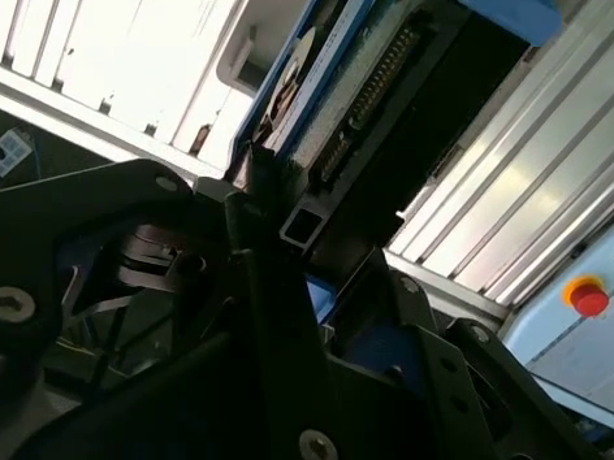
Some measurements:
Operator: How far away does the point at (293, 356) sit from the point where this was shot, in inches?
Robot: The camera is 3.1 in from the point at (293, 356).
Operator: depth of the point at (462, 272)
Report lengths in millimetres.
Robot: Looks like 523 mm.
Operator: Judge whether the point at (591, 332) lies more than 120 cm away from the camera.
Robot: nope
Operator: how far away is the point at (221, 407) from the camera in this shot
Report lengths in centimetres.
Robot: 7.1 cm or so.
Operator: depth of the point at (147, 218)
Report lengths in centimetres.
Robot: Estimated at 9.9 cm.
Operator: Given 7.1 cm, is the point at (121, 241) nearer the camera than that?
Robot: nope
